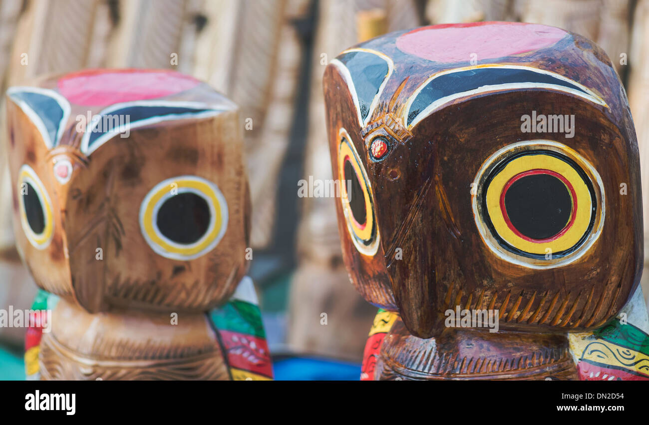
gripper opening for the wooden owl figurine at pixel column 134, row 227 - 8.1 centimeters
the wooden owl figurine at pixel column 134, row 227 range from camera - 37.0 centimeters
